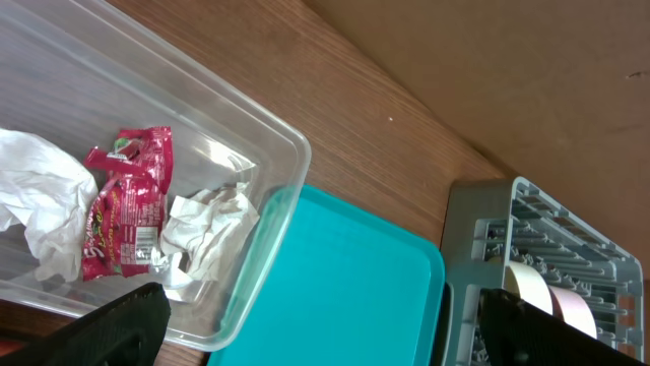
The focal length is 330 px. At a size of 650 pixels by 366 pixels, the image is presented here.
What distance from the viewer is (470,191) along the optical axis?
517 mm

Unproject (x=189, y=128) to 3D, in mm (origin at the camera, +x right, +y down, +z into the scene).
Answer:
(-142, -58, 342)

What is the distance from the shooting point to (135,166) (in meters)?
0.277

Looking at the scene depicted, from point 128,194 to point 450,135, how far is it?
0.485 metres

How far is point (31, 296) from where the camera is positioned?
0.238 metres

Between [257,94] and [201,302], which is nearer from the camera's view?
[201,302]

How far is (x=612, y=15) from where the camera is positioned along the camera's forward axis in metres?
0.316

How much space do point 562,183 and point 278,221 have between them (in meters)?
0.569

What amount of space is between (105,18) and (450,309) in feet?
1.665

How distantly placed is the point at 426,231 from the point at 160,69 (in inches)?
16.13

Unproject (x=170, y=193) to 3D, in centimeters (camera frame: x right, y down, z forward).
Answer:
(-15.5, 0.9, 32.7)

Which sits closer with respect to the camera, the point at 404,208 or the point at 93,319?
the point at 93,319

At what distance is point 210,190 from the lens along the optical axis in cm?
34.4

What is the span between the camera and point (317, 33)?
1.451 ft

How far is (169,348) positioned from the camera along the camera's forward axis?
31.0 cm

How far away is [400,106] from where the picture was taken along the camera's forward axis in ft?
1.672

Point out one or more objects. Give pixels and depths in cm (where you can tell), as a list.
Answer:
- clear tub [295,154]
- flat teal tray [345,285]: 41.8 cm
- red wrapper [128,203]: 28.3 cm

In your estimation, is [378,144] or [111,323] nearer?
[111,323]
